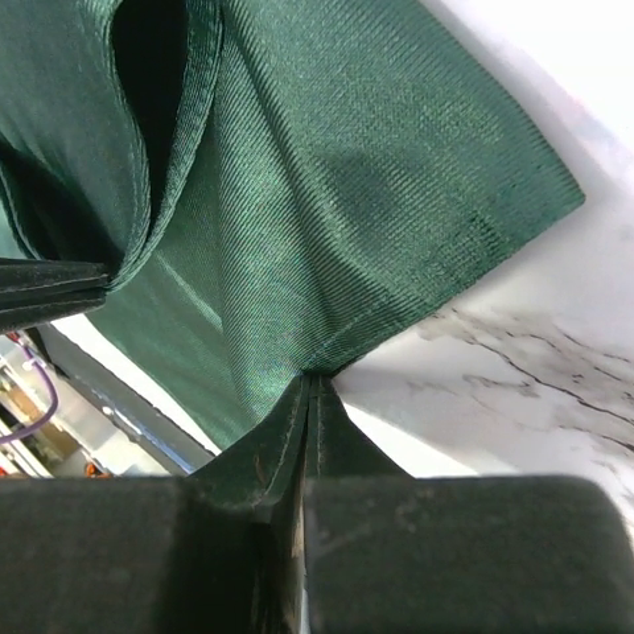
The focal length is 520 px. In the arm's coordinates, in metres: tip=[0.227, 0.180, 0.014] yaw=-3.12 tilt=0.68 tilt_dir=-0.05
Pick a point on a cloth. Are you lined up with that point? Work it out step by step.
Cloth: pixel (291, 175)
Spot straight below the gripper: (319, 381)
Gap right in the image ≈ 0.001 m
Gap up in the image ≈ 0.071 m
Image right, in the arm's axes = (cos(yaw), sin(yaw)) = (cos(-3.12), sin(-3.12)) = (-1.000, -0.022)
Image up, in the arm's axes = (-sin(yaw), cos(yaw)) = (0.022, -1.000)
Move = gap right × image right + gap up × image up = 0.001 × (-1.000, -0.022) + 0.071 × (0.022, -1.000) = (0.001, -0.071) m
Target = tip + move = (0.227, 0.180) + (0.001, -0.071) = (0.228, 0.109) m
Length of the move = √(0.001² + (-0.071)²) = 0.071 m
Lined up (within 0.02 m)? 0.071 ≥ 0.02, so no
